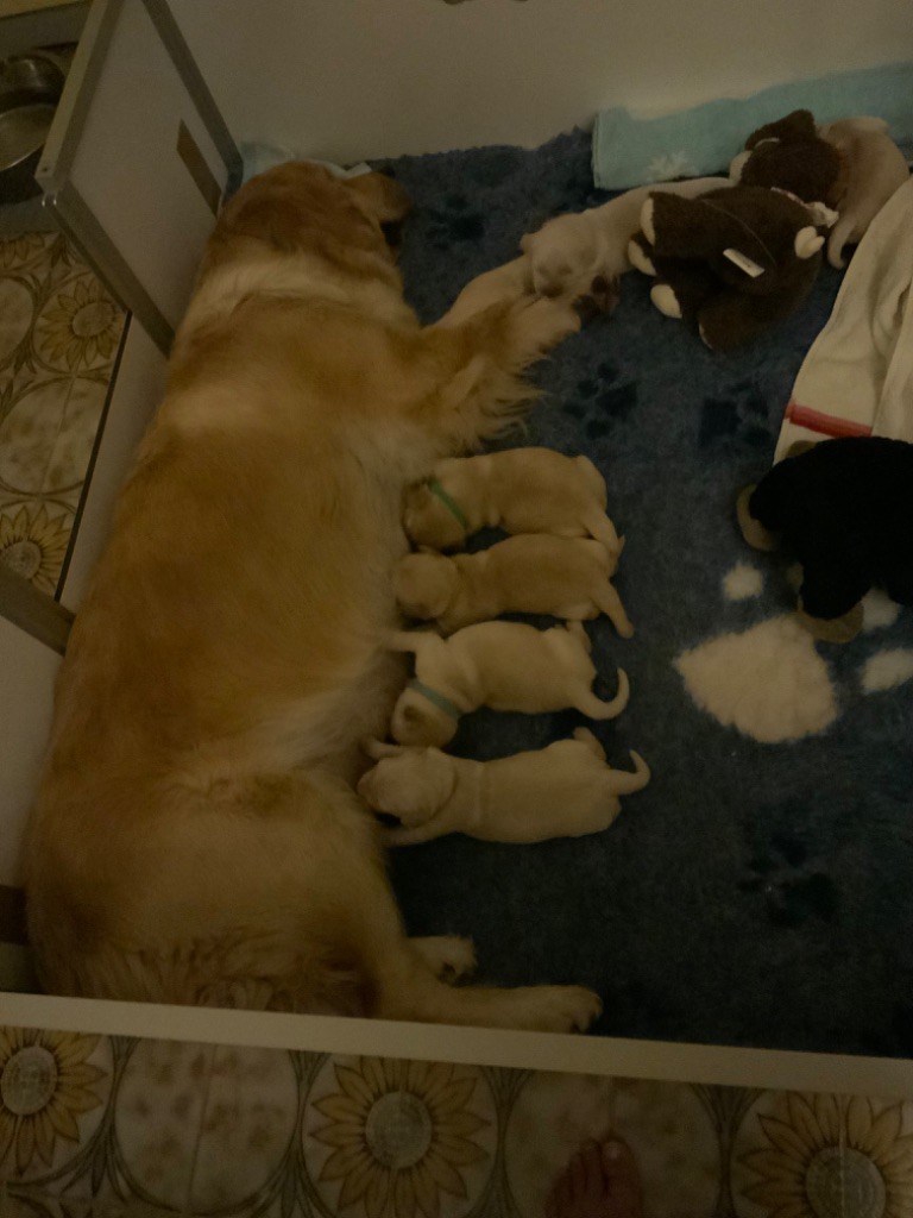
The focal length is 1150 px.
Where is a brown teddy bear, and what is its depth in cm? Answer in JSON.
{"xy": [743, 238], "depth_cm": 118.0}
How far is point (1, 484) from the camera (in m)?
1.317
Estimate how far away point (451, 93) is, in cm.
136.7
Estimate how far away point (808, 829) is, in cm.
103.4
